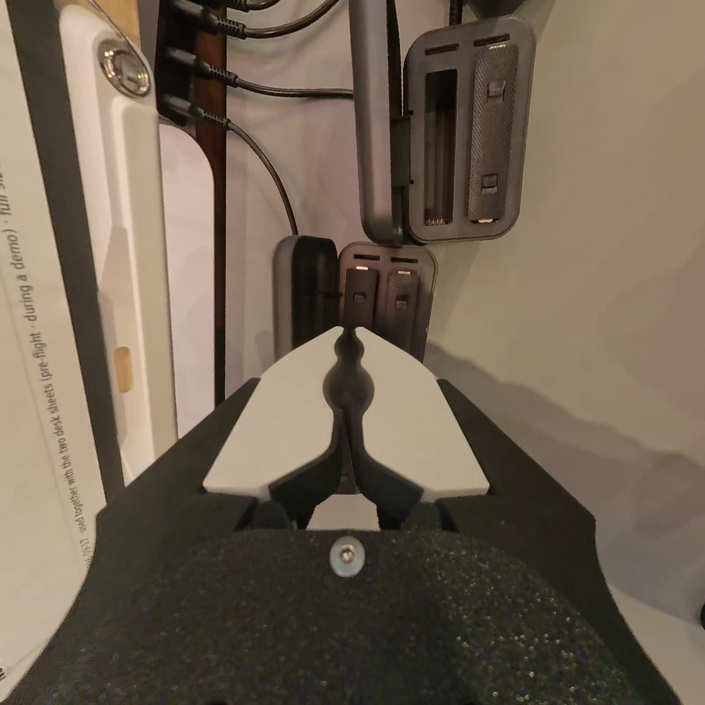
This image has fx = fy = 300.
Question: Tell me if the spot at pixel (x=223, y=296) is beyond 13 centimeters from the camera. (yes/no)
Answer: yes

Question: How far is the spot at pixel (x=577, y=432) from where the picture was taken in cm? Leave out the unit.
Answer: 20.2

Question: Depth of the spot at pixel (x=308, y=243) from the viewer in cm? Leave out the unit.
Answer: 11.6

